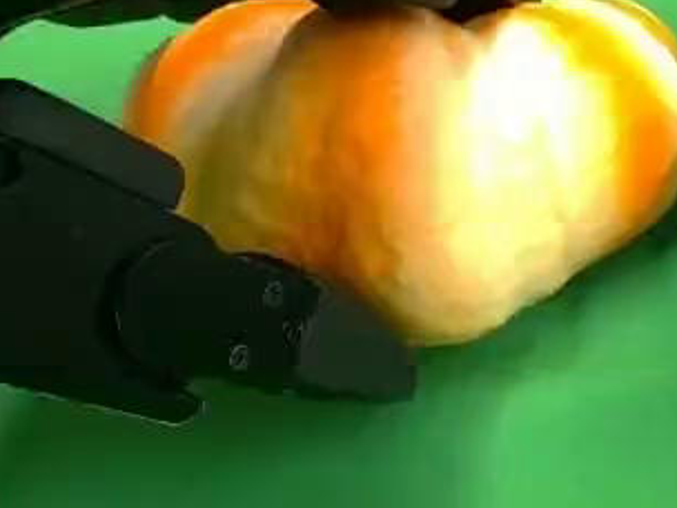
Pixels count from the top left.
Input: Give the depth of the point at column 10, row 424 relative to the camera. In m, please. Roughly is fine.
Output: 0.15 m.
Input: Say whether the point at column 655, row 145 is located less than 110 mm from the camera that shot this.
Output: No.
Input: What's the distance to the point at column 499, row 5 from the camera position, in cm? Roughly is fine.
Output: 13 cm.
